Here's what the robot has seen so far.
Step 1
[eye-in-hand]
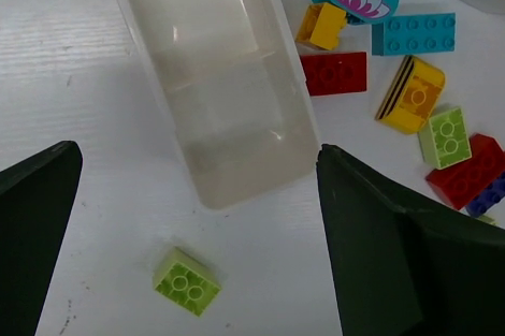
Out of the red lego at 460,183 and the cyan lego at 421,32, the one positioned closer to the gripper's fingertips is the cyan lego.
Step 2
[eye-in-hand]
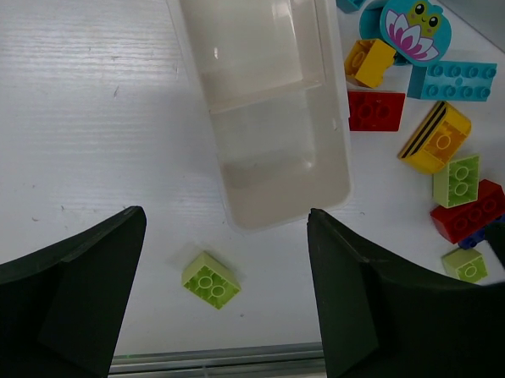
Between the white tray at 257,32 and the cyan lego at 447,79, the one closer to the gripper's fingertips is the white tray.
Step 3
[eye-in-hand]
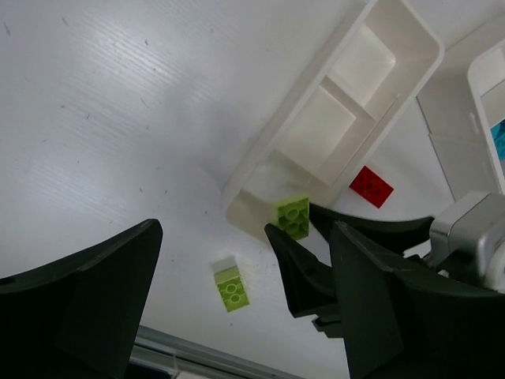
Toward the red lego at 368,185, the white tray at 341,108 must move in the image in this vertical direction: down.
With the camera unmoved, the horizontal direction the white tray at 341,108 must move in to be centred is left.
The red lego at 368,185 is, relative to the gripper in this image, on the right.
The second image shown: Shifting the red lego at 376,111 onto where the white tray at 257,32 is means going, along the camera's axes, 9.8 cm to the left, 5.7 cm up and 1.8 cm back.
